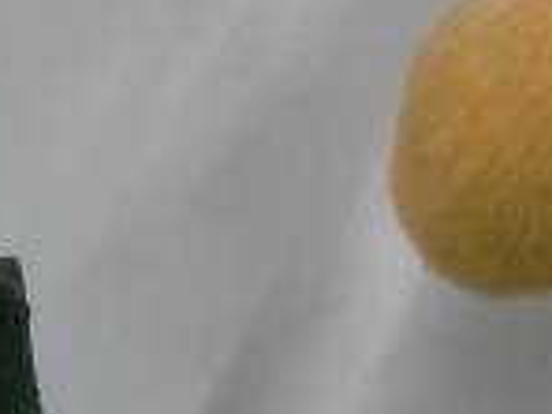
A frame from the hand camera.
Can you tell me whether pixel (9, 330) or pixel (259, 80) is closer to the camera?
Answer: pixel (9, 330)
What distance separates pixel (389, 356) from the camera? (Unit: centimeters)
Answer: 17.3 cm
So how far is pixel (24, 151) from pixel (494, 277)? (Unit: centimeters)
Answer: 11.5 cm
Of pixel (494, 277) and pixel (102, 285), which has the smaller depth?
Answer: pixel (494, 277)
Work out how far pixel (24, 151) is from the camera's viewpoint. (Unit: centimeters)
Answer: 18.8 cm
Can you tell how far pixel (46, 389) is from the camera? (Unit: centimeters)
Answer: 16.5 cm
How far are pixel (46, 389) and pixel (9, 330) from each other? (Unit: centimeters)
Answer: 8.4 cm
